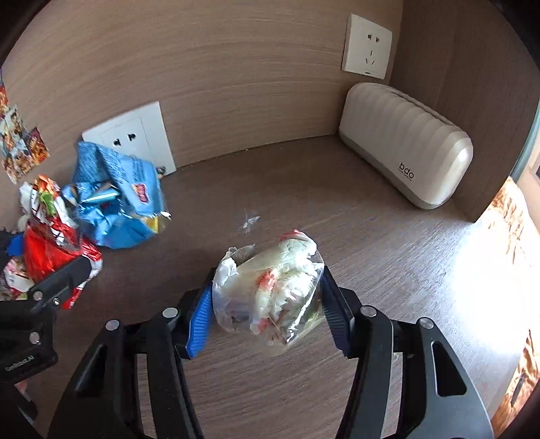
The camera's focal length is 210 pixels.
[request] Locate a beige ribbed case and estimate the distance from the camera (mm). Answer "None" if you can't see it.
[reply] 405,145, 171 millimeters
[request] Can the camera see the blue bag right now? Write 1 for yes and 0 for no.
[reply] 1
